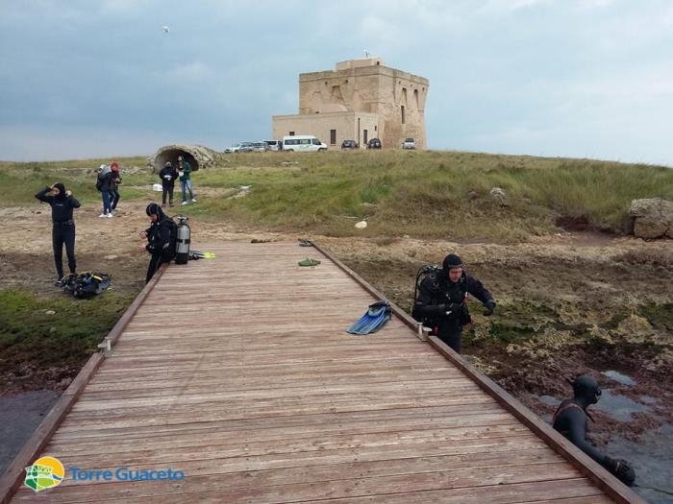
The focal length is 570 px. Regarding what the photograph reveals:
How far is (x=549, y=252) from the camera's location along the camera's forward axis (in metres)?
15.1

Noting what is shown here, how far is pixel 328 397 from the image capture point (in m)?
4.63

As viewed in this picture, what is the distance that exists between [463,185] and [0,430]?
1637cm

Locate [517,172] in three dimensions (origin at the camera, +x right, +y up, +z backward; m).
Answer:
(7.03, 3.10, -22.17)

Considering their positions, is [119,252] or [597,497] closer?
[597,497]

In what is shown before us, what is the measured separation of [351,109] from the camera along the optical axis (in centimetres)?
5475

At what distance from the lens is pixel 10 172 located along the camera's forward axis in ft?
91.8

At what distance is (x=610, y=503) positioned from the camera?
321 cm

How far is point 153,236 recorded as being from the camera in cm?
1004

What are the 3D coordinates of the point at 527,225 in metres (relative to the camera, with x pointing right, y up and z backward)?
(5.91, 0.83, -17.70)

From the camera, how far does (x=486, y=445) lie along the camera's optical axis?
384cm

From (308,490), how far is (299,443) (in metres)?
0.57

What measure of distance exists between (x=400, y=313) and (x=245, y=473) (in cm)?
400

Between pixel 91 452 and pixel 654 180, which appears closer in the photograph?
pixel 91 452

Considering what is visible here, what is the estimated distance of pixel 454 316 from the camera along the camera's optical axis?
6.73 metres

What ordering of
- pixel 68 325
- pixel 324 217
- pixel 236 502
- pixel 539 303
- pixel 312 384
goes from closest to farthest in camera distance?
1. pixel 236 502
2. pixel 312 384
3. pixel 68 325
4. pixel 539 303
5. pixel 324 217

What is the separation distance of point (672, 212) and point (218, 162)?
2450 cm

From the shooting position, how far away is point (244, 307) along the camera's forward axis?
7.66 metres

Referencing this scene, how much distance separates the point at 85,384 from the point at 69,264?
7.75m

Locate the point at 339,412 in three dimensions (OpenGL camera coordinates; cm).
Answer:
(3, -122, -436)

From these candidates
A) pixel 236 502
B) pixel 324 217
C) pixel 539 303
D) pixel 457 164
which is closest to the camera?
pixel 236 502

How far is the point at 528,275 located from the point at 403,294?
11.6 ft

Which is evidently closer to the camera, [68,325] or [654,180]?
[68,325]
